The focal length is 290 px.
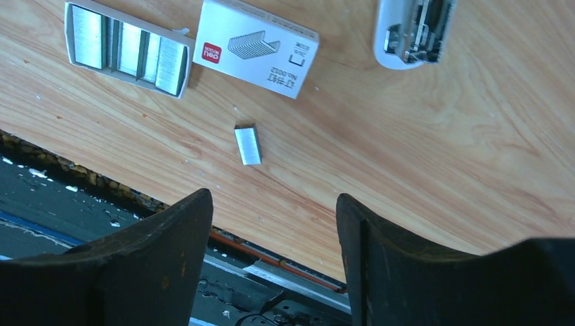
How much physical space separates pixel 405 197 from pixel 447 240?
6.8 centimetres

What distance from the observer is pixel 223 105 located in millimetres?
170

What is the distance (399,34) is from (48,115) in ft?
0.671

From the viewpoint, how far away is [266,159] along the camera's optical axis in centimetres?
19.3

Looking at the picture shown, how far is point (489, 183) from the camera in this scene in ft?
0.665

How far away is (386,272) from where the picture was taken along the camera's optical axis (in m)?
0.074

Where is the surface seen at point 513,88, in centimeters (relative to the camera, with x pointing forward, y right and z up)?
(16.2, 12.9, 4.1)

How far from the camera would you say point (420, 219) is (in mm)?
225

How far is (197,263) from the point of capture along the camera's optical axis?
0.123m

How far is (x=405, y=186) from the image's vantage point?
0.676ft

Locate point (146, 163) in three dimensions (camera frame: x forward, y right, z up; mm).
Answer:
(196, -94, -1)

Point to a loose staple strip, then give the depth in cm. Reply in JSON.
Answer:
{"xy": [247, 145], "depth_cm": 18.0}

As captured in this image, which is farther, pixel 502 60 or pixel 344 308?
pixel 344 308

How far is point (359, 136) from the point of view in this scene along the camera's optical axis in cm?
18.2

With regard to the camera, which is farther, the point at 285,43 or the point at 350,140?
the point at 350,140

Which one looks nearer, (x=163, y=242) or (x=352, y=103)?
(x=163, y=242)

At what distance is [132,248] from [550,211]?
28.2 cm

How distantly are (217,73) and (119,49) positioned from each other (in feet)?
0.160
